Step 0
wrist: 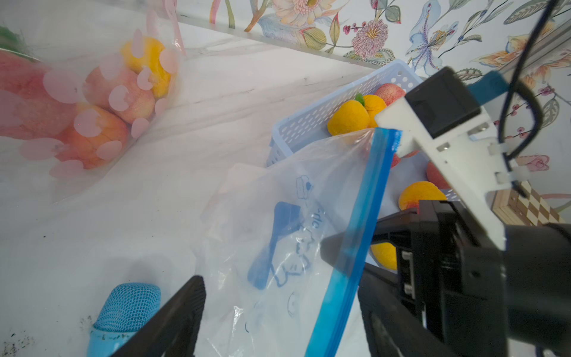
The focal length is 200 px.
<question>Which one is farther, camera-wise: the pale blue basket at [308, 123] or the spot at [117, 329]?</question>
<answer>the pale blue basket at [308, 123]</answer>
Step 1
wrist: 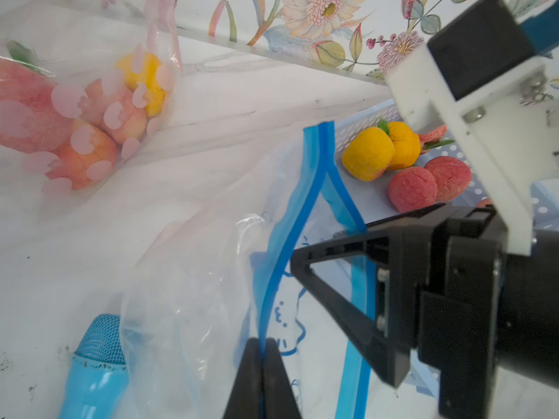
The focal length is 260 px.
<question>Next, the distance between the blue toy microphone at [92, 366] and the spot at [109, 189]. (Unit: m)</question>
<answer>roughly 0.168 m</answer>
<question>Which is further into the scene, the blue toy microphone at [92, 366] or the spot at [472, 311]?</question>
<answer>the blue toy microphone at [92, 366]</answer>
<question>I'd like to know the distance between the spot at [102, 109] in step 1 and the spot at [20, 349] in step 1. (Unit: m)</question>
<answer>roughly 0.200 m</answer>
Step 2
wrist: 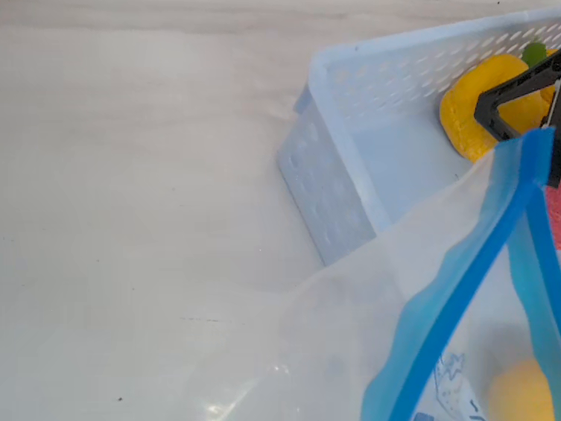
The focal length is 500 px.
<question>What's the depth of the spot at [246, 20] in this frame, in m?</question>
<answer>roughly 0.326 m</answer>
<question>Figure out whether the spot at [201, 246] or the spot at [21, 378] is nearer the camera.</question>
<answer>the spot at [21, 378]</answer>
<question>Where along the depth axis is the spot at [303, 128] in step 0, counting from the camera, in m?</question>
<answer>roughly 0.295 m</answer>
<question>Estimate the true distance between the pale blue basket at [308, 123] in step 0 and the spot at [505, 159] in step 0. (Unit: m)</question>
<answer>roughly 0.213 m</answer>
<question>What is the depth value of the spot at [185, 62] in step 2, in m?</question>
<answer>roughly 0.300 m</answer>
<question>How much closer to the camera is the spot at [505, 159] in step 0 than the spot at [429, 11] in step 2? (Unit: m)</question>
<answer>0.275 m</answer>
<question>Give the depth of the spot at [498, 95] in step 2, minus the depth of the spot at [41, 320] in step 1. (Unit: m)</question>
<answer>0.067 m</answer>
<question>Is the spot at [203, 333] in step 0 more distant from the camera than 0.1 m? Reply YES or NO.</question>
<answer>YES</answer>
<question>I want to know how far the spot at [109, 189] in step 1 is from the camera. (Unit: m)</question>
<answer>roughly 0.269 m</answer>
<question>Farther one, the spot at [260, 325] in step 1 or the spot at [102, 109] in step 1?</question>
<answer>the spot at [102, 109] in step 1</answer>
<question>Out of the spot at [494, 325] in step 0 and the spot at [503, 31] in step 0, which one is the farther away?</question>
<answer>the spot at [503, 31] in step 0</answer>
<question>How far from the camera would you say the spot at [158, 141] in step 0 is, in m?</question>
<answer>roughly 0.267 m</answer>
